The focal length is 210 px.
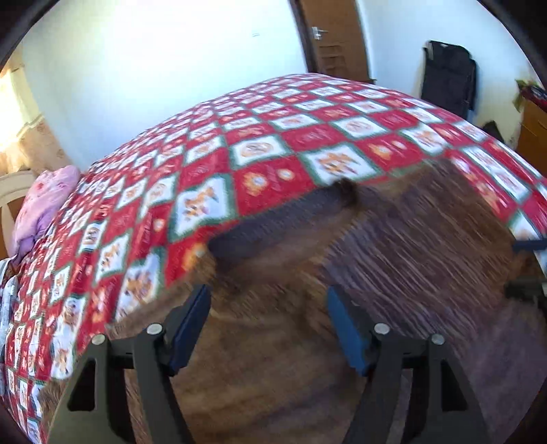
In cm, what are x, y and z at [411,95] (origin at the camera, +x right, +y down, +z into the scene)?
(152.7, -146.2, 145.2)

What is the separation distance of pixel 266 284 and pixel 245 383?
0.077 m

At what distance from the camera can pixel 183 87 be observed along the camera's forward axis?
1.487 metres

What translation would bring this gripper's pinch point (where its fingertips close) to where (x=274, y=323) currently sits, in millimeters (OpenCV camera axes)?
(5, 29, 7)

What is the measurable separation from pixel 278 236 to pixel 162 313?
12.6cm

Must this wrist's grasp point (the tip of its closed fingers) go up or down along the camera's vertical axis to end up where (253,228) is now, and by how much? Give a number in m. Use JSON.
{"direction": "up", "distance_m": 0.039}

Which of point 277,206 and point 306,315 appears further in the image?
point 277,206

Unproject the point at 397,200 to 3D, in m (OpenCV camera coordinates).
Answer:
(0.128, -0.032, 0.176)

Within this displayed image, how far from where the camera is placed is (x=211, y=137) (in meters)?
0.432

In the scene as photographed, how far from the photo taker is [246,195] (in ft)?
0.826

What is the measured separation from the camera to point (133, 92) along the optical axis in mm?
1321

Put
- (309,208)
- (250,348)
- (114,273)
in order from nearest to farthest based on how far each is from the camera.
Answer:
(250,348), (309,208), (114,273)

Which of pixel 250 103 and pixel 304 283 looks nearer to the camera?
pixel 304 283

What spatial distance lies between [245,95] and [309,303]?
90.2 cm

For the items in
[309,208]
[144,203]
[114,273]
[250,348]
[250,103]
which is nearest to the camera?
[250,348]

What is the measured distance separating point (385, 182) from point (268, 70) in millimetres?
2092

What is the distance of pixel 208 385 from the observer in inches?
4.42

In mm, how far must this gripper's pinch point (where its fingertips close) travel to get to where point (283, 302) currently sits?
25

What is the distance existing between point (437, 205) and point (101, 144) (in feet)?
7.989

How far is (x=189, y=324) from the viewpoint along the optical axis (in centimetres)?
8.2

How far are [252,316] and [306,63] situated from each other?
236.9 centimetres

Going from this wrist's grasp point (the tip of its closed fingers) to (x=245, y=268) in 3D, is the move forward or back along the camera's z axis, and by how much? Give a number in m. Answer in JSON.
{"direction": "forward", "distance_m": 0.041}

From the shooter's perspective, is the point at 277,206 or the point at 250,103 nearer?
the point at 277,206

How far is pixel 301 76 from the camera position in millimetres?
797

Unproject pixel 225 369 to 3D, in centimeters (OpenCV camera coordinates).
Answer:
(-2.9, 9.4, 12.0)

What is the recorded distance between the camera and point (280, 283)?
0.156 meters

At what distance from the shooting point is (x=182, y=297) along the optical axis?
0.164 metres
